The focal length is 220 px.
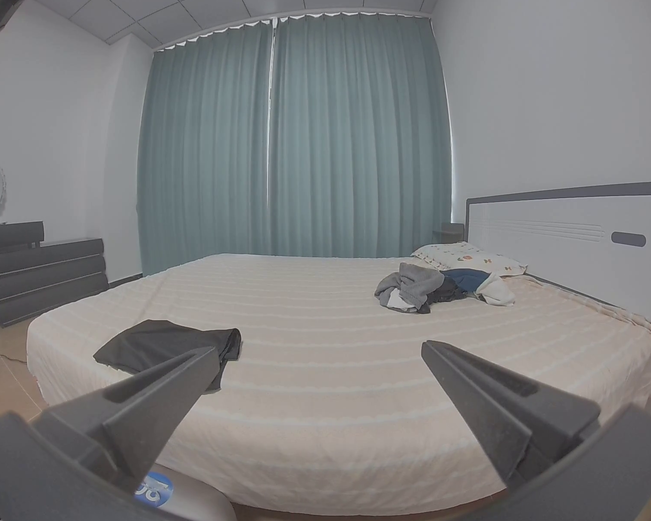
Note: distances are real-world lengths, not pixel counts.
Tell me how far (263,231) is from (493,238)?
1.826 m

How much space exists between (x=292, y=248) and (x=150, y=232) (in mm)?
1671

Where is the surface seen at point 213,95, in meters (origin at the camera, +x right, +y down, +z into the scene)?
(-1.134, -1.656, 1.746)

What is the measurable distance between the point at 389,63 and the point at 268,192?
1713 millimetres

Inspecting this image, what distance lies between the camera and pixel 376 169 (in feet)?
6.003

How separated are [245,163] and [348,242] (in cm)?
121.4

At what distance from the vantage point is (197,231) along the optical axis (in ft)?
6.703

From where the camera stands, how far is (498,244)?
1196 millimetres

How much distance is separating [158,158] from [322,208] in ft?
6.251

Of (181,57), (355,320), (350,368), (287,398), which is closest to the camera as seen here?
(287,398)

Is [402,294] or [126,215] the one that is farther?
[126,215]

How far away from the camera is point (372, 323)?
653mm

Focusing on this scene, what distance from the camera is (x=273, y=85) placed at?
66.94 inches

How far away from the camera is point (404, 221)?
1933mm

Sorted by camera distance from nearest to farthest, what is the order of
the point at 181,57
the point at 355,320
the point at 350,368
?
the point at 350,368 < the point at 355,320 < the point at 181,57

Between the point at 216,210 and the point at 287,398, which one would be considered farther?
the point at 216,210

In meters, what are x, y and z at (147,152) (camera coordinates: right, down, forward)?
(-2.004, -1.174, 1.882)

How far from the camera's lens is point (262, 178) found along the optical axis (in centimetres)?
190.6

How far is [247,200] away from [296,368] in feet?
5.982

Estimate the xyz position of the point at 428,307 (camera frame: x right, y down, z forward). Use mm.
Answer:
(337, 157, 697)

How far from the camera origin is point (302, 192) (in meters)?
1.915

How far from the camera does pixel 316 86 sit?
5.567 feet

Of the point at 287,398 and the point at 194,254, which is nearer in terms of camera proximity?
the point at 287,398
